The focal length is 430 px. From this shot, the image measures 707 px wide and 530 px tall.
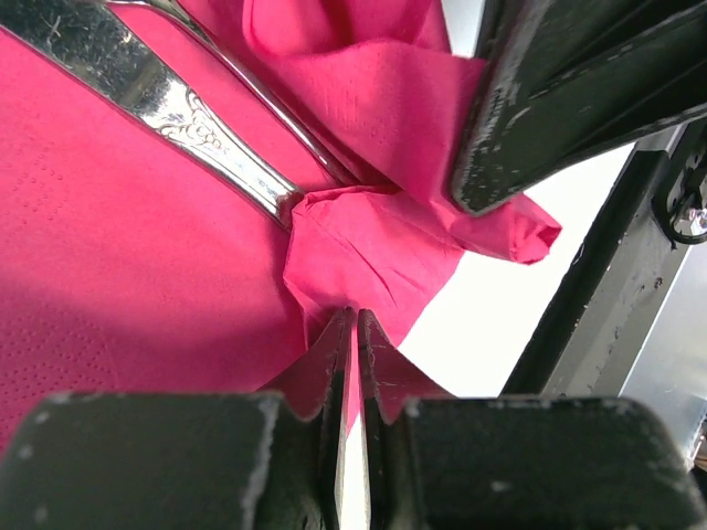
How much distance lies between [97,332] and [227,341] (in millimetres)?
34

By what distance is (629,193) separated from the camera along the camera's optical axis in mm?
296

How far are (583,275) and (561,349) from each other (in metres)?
0.051

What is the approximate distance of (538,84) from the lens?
98 millimetres

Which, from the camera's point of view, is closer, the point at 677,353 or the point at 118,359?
the point at 118,359

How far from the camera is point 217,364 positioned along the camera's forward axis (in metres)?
0.128

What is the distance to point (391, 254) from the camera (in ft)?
0.502

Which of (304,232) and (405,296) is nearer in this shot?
(304,232)

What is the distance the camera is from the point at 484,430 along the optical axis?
0.033 metres

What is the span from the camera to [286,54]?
11.7cm

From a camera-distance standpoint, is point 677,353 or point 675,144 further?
point 677,353

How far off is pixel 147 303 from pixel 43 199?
0.034 metres

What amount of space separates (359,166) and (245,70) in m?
0.046

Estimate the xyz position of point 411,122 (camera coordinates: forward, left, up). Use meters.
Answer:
(0.115, -0.014, 0.039)

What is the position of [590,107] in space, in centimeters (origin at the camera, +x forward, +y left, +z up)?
(10.4, -5.7, 3.9)

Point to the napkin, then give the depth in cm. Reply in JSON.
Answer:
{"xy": [365, 253], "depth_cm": 14.6}

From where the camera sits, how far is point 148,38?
0.100m

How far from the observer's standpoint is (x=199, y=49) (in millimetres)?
107
